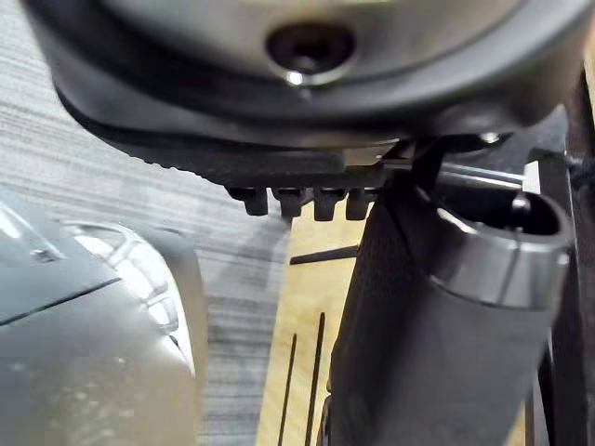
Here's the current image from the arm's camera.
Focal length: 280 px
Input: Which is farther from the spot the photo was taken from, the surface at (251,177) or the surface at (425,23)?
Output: The surface at (251,177)
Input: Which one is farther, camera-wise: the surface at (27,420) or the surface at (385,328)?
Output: The surface at (27,420)
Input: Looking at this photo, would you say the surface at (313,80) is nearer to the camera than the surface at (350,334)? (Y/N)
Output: Y
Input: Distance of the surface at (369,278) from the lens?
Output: About 7.5cm
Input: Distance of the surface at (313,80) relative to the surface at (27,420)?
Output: About 16.1cm
